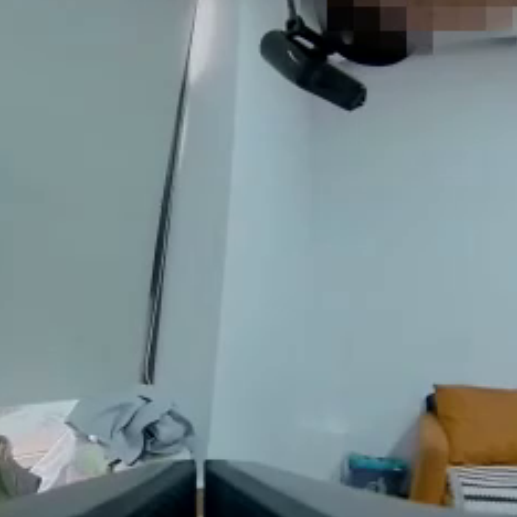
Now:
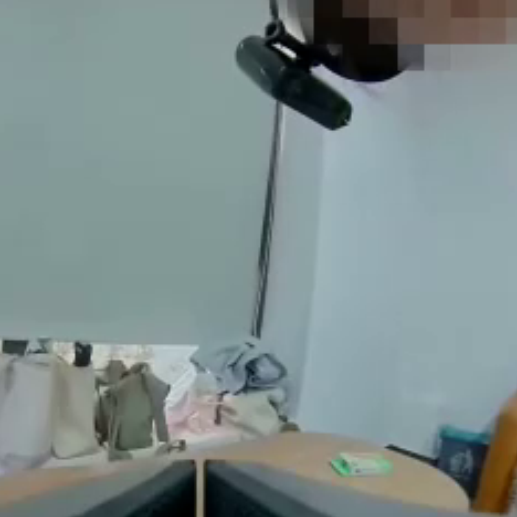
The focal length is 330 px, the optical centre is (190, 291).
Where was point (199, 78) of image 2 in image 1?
[95, 57]
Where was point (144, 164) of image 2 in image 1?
[8, 153]
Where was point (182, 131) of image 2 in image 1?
[64, 117]
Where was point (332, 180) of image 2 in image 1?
[237, 198]
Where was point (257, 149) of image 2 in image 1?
[155, 153]
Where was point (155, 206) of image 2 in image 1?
[18, 212]
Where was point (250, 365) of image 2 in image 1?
[150, 428]
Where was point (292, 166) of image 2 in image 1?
[196, 177]
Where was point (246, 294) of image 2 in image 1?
[135, 330]
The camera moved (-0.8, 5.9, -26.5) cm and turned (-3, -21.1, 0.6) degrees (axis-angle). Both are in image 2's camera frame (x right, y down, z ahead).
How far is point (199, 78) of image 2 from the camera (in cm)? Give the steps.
Same point in image 1: (95, 57)
Lens distortion: too large to triangulate
Estimated depth ≈ 114.9 cm
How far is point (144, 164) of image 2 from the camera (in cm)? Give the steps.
Same point in image 1: (8, 153)
Lens distortion: too large to triangulate
Estimated depth ≈ 105.1 cm
